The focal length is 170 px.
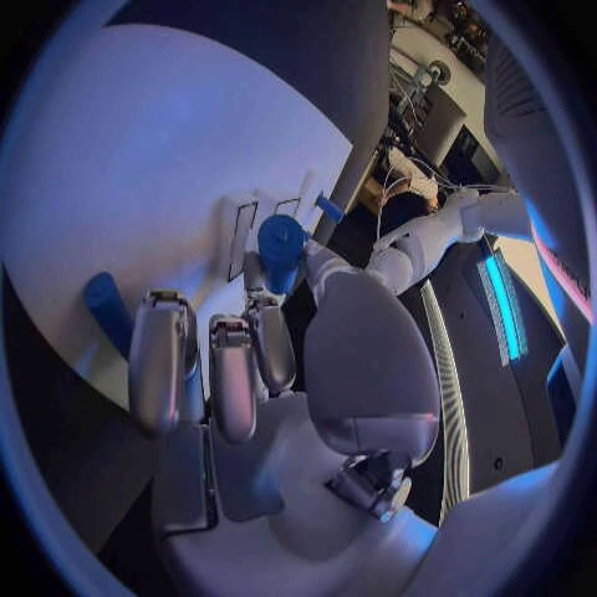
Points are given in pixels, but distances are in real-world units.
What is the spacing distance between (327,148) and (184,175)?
17.1 centimetres

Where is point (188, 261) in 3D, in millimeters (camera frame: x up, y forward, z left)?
(18, 91, 64)

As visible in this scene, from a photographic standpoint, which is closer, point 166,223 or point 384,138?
point 166,223

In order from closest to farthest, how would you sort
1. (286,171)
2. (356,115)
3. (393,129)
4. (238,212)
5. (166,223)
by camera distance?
1. (166,223)
2. (238,212)
3. (286,171)
4. (356,115)
5. (393,129)

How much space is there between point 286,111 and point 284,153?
0.03 meters

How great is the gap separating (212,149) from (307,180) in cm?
13.1

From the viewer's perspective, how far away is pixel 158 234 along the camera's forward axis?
2.49 inches

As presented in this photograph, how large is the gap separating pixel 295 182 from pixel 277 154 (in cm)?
4.7

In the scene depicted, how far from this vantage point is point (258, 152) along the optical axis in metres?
0.09

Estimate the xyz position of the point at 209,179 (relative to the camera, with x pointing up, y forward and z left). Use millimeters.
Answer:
(49, 74, 44)

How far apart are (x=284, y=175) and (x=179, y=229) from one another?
0.10m

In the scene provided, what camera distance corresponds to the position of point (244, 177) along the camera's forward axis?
0.09 meters

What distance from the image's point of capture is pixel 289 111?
87 mm

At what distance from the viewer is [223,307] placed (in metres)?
0.16

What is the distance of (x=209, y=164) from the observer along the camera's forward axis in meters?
0.07

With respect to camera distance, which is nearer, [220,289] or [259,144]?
[259,144]

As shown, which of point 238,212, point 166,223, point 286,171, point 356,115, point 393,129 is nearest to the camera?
point 166,223

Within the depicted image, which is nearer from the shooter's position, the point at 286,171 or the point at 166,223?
the point at 166,223

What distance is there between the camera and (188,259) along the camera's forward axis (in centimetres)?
9.0

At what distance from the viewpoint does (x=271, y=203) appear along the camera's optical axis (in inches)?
4.41

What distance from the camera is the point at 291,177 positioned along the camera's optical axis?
141mm

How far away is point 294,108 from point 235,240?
0.09 m

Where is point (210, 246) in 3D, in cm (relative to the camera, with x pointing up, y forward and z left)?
(2.7, 10.3, 5.5)
